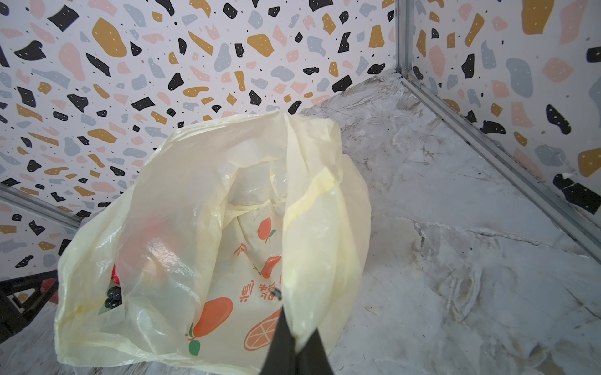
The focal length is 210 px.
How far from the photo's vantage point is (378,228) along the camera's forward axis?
346 millimetres

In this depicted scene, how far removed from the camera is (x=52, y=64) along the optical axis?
0.459 metres

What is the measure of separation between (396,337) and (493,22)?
18.04 inches

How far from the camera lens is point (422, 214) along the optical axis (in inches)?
13.10

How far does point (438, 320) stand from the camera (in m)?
0.258

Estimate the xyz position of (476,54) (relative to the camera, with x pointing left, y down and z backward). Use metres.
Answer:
(-0.320, -0.219, -0.372)

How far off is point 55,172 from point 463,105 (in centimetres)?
110.0

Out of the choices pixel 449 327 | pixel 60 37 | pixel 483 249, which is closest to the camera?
pixel 449 327

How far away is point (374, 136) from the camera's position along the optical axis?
0.459 m

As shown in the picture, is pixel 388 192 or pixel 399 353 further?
pixel 388 192

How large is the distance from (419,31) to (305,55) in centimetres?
27.3

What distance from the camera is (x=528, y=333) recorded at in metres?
0.225

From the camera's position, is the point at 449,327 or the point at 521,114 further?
the point at 521,114

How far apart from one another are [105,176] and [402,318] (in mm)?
865

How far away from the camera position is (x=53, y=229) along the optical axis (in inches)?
27.78

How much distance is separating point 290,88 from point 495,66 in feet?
1.408

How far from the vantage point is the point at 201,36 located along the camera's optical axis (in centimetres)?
47.8

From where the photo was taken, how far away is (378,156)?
1.395 ft

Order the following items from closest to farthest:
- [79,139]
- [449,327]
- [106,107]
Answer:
[449,327]
[106,107]
[79,139]

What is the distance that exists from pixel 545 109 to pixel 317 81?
448mm

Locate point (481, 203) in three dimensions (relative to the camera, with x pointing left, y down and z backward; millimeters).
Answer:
(-274, 23, -310)

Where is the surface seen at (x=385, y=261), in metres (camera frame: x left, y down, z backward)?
(-0.134, 0.106, -0.316)

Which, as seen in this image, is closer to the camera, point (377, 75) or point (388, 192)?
point (388, 192)
